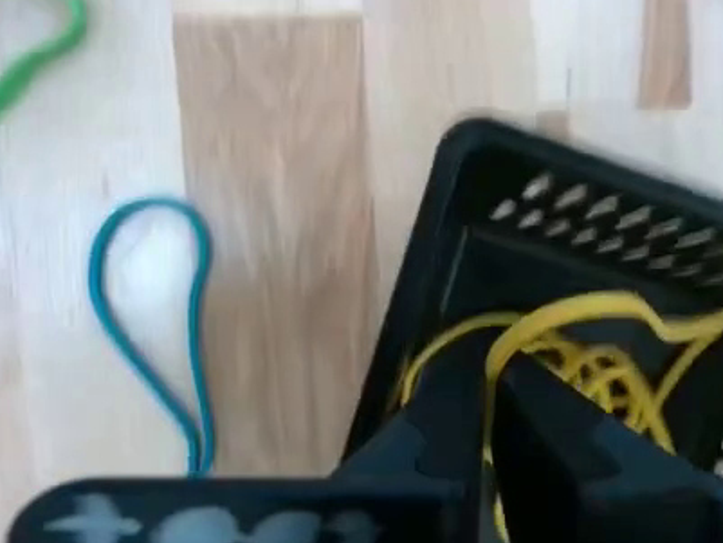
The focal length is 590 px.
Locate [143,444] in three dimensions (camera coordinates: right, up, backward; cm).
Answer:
(-5.4, -4.4, -15.5)

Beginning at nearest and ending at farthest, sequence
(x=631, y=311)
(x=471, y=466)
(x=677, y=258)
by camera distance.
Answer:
(x=471, y=466) → (x=677, y=258) → (x=631, y=311)

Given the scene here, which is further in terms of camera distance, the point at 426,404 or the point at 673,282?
the point at 673,282

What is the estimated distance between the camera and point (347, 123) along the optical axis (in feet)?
0.487

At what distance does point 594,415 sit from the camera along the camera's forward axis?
2.86 inches

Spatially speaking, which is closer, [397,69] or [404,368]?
[404,368]

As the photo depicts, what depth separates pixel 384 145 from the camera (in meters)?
0.149

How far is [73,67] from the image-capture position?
0.487 feet

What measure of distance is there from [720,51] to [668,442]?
0.106 meters

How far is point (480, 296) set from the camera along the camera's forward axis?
0.486 feet

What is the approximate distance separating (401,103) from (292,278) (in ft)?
0.171

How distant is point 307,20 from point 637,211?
3.65 inches

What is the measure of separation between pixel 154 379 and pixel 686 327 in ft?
0.451

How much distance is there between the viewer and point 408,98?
148 millimetres

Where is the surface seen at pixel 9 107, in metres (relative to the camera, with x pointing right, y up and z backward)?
(-0.083, 0.039, -0.150)

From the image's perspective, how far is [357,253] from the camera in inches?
5.94

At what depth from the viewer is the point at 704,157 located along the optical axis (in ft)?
0.483
